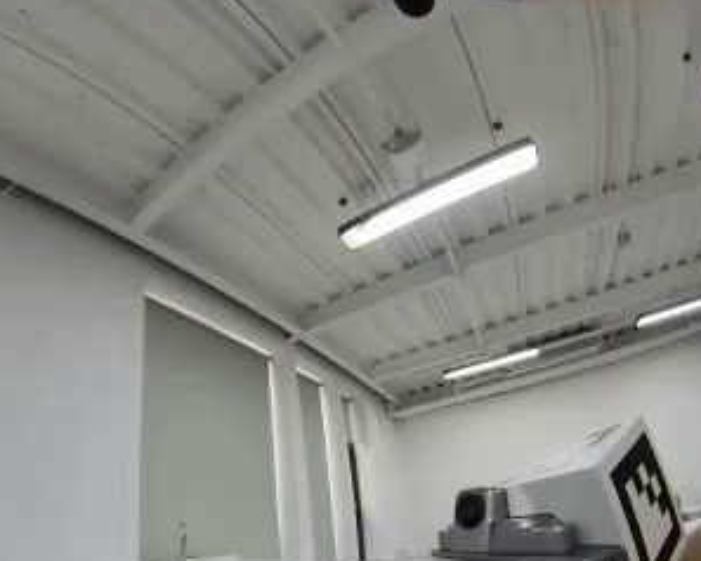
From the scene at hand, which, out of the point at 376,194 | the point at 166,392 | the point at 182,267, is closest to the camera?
the point at 166,392

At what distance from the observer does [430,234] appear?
305.4cm

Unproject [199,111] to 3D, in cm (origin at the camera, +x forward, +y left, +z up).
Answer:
(178.2, 70.0, 91.8)

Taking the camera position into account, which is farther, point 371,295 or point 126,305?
point 371,295

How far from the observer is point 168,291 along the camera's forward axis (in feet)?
7.352

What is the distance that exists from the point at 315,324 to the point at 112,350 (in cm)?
206.2

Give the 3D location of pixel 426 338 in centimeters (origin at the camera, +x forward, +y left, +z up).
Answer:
(447.7, -91.1, -65.7)

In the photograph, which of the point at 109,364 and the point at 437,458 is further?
the point at 437,458

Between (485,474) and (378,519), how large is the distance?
1.712m

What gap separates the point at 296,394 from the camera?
3181 millimetres

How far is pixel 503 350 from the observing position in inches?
185.24

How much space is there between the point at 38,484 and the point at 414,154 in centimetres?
230.8

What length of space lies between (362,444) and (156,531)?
10.578 ft

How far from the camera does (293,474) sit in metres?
2.661

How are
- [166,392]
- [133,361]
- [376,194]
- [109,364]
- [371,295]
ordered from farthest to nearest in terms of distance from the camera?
[371,295], [376,194], [166,392], [133,361], [109,364]

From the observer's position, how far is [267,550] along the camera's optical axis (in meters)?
2.068

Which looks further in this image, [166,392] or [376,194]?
[376,194]

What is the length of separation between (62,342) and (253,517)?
1.796 m

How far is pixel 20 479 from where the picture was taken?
818 mm

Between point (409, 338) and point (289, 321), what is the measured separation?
5.673ft

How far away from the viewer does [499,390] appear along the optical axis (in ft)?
16.769

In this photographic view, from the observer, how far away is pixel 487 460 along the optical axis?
15.359 feet

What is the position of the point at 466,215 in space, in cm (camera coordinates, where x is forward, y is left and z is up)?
(294.9, -87.1, 50.1)
